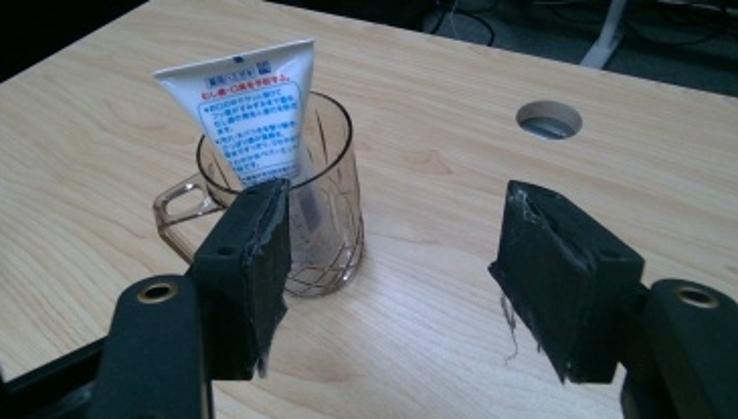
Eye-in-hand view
How far is the tube at pixel (249, 108) from me, looking through this camera (centimeters)?
17.7 centimetres

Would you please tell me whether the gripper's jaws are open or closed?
The gripper's jaws are open.

In this picture, how far from the camera is the spot at pixel (488, 1) (centimeters)?
181.2 centimetres

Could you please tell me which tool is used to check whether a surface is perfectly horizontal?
A spirit level

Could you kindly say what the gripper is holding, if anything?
The gripper does not appear to be holding anything.

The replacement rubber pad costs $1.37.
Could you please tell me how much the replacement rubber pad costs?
The replacement rubber pad costs $1.37.

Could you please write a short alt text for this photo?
A robot gripper faces a wooden desk where a white tube with printed text stands in a see-through mug.

quick q: the mug at pixel (322, 215) under 10 centimetres from the cam?
no

Say which is more distant from the camera: the spot at pixel (557, 63) or the spot at pixel (534, 51).
the spot at pixel (534, 51)

